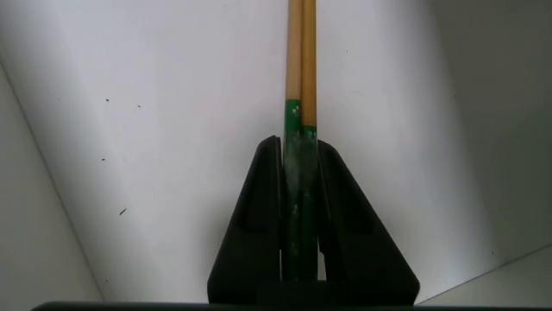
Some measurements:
**Question:** Estimate the distance from the camera to the point at [254, 45].
1: 90 mm
2: 300 mm
3: 546 mm
4: 164 mm
**Answer:** 4

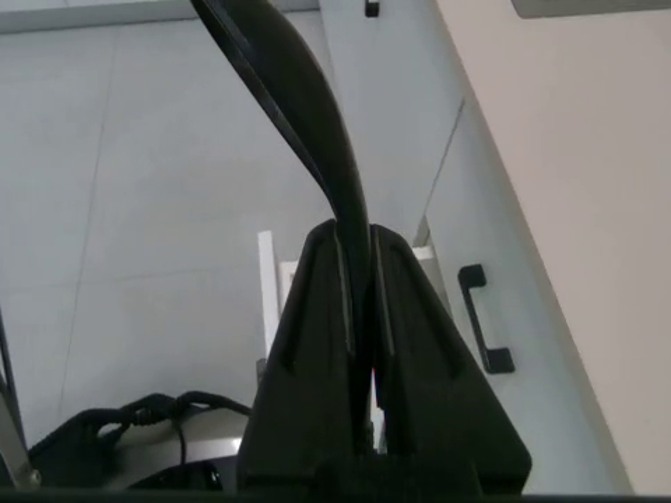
**Question:** Estimate the distance from the camera to the point at [431, 207].
1: 1888 mm
2: 1000 mm
3: 530 mm
**Answer:** 3

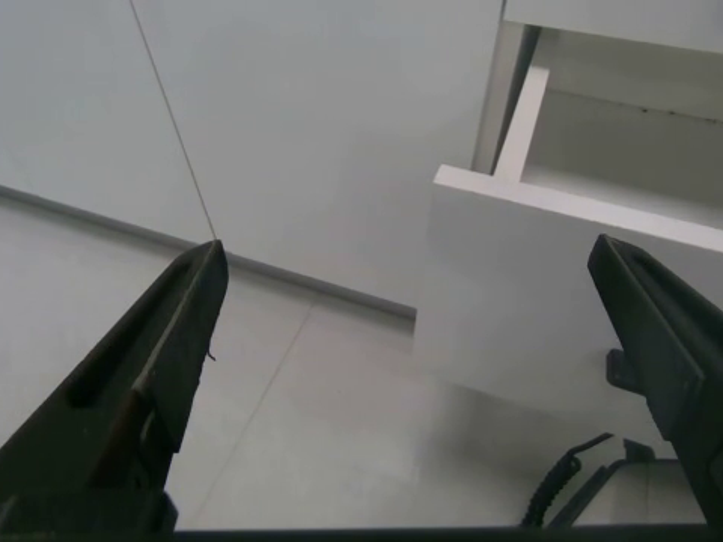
**Question:** Estimate the distance from the camera to the point at [630, 184].
1: 520 mm
2: 308 mm
**Answer:** 1

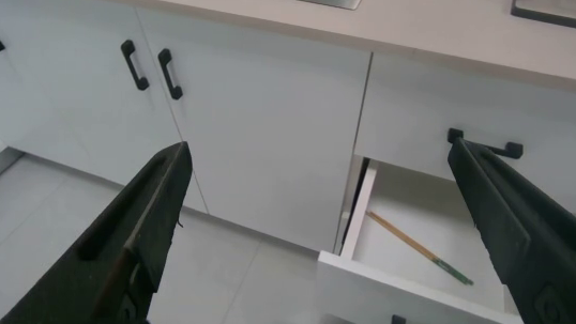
**Question:** Estimate the distance from the camera to the point at [233, 244].
1: 1052 mm
2: 1548 mm
3: 2278 mm
**Answer:** 1

